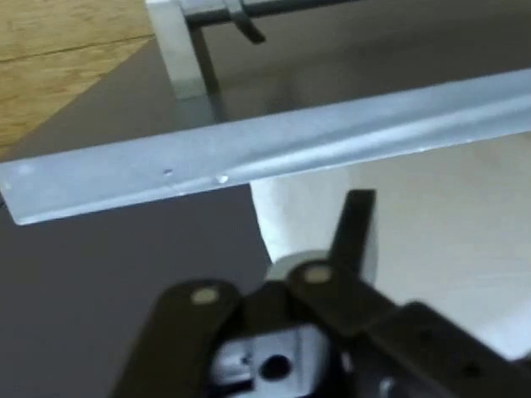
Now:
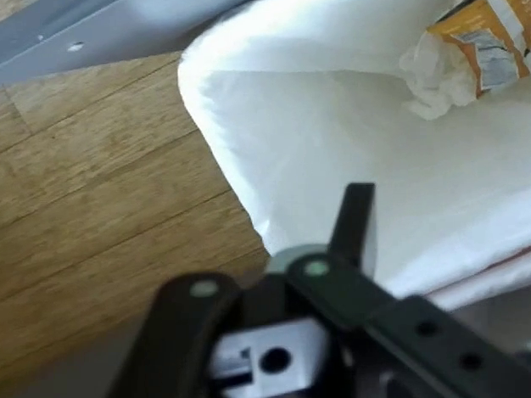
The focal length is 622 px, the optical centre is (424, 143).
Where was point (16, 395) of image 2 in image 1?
out of view
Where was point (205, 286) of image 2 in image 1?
on the gripper
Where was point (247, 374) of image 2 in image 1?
on the gripper
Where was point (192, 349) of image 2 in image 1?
on the gripper
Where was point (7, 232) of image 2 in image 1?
out of view
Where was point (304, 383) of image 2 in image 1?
on the gripper
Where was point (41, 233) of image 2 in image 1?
out of view
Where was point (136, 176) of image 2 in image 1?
out of view
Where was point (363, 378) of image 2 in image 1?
on the gripper
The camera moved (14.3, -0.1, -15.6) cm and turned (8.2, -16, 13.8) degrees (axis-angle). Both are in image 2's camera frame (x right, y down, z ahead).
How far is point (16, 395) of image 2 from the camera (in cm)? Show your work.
In image 1: out of view, so can't triangulate
Depth ≈ 111.8 cm
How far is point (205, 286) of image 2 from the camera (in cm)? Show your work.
In image 1: it moves with the camera, so can't triangulate
Depth ≈ 10.6 cm
